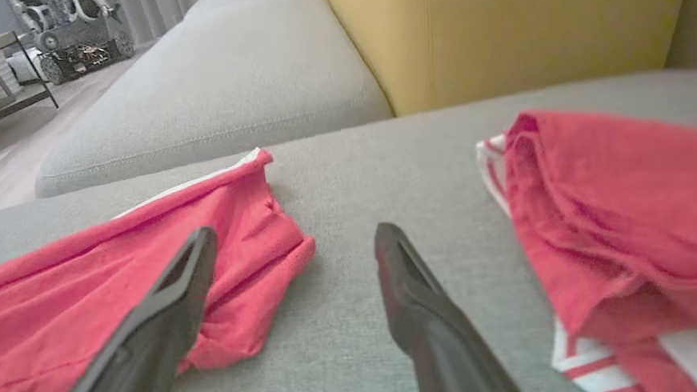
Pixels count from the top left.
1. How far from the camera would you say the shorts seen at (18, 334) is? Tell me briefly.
Roughly 6.8 inches.
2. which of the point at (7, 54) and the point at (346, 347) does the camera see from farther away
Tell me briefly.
The point at (7, 54).
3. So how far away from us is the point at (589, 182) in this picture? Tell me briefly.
Approximately 7.2 inches.
